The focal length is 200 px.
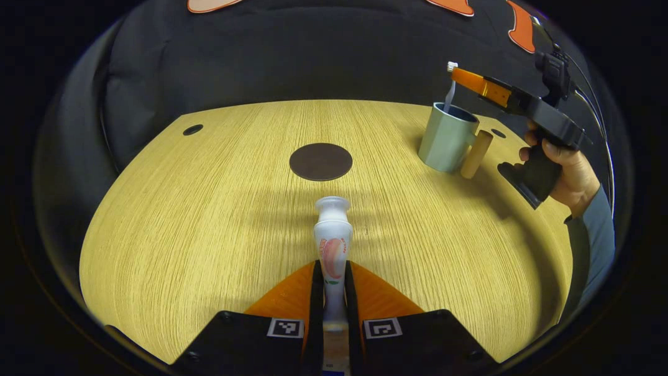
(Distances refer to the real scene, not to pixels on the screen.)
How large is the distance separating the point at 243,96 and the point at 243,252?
49.2cm

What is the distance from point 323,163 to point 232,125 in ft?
0.879

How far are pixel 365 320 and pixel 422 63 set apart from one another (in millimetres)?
605

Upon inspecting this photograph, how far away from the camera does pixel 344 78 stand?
0.451 meters

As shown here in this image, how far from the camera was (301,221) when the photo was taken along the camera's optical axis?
0.742 feet

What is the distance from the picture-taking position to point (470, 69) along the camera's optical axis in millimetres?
387

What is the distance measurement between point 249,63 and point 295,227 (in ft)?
1.577

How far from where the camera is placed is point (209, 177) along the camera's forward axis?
27.3 cm

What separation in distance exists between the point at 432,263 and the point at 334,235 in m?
0.139

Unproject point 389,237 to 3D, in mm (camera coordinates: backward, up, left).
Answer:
(-214, -64, -63)

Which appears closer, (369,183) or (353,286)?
(353,286)

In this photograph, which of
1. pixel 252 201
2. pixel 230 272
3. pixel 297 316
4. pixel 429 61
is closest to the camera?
pixel 297 316

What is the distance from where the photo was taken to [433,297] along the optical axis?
16.0 cm

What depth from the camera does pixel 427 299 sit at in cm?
15.9

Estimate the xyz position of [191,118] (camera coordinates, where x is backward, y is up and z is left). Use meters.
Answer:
(-0.453, 0.239, 0.433)

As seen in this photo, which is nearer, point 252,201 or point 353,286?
point 353,286

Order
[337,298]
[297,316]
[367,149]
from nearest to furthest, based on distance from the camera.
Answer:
[297,316] < [337,298] < [367,149]

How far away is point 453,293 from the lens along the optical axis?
0.523 ft

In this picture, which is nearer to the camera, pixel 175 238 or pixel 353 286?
pixel 353 286

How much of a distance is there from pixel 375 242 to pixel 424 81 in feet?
1.721

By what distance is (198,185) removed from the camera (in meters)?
0.260

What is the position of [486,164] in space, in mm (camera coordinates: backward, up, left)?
(-321, 55, -316)

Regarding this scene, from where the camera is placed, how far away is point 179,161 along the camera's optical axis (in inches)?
11.89
